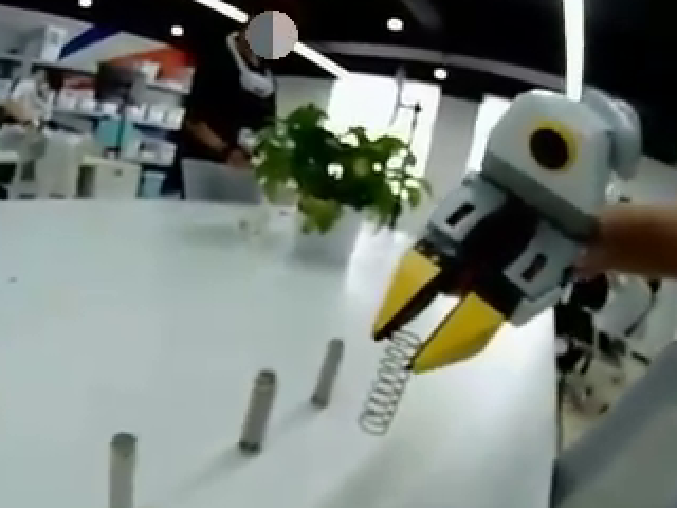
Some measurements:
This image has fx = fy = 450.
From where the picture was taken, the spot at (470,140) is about 490.5 centimetres away.
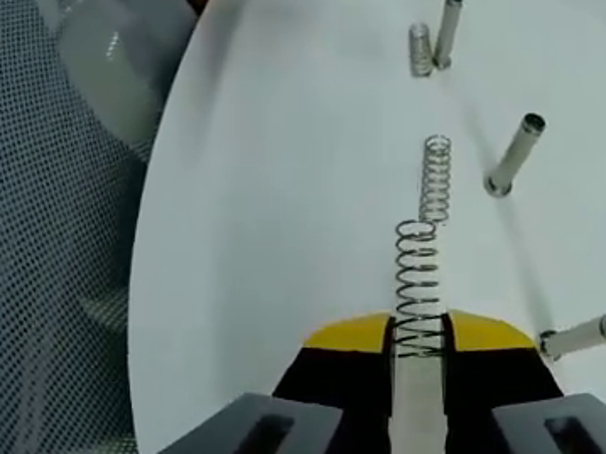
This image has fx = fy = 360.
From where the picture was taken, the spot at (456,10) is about 18.3 centimetres away.
